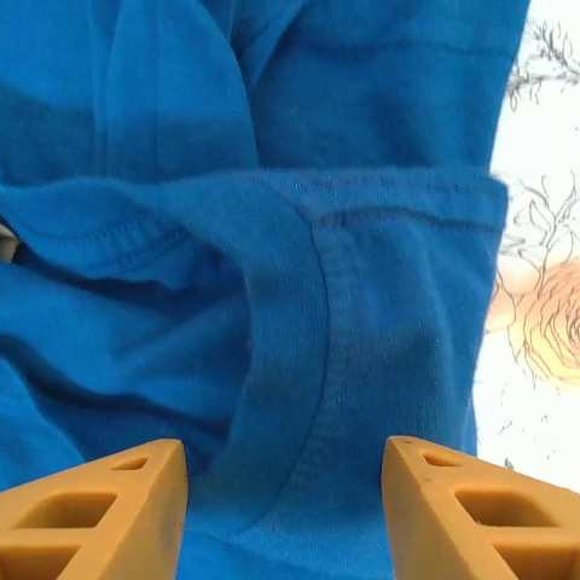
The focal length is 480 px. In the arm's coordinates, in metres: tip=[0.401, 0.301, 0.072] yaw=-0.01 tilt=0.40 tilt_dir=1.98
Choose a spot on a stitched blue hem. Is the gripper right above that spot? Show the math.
Stitched blue hem: pixel (293, 400)
Going straight down, the gripper lands at: (286, 457)
Gap right in the image: about 0.002 m
Gap up in the image: about 0.012 m
Image right, in the arm's axes = (cos(yaw), sin(yaw)) = (cos(-0.01), sin(-0.01)) = (1.000, -0.010)
Image up, in the arm's axes = (-sin(yaw), cos(yaw)) = (0.010, 1.000)
Move = gap right * image right + gap up * image up = 0.002 * (1.000, -0.010) + 0.012 * (0.010, 1.000) = (0.002, 0.012) m
Target = tip + move = (0.401, 0.301) + (0.002, 0.012) = (0.403, 0.313) m
Length of the move = sqrt(0.002^2 + 0.012^2) = 0.012 m
Lined up (within 0.02 m)? 0.012 < 0.02, so yes
